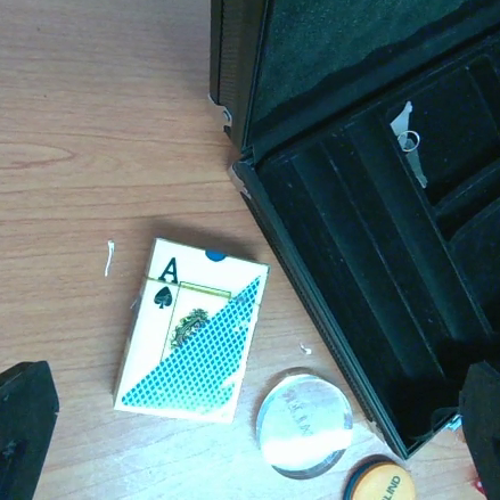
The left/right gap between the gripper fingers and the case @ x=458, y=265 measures 13.0 centimetres right.
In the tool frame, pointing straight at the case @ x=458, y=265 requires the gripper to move down.
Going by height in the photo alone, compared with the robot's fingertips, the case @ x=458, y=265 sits higher.
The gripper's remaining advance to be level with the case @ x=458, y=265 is 18.0 centimetres.
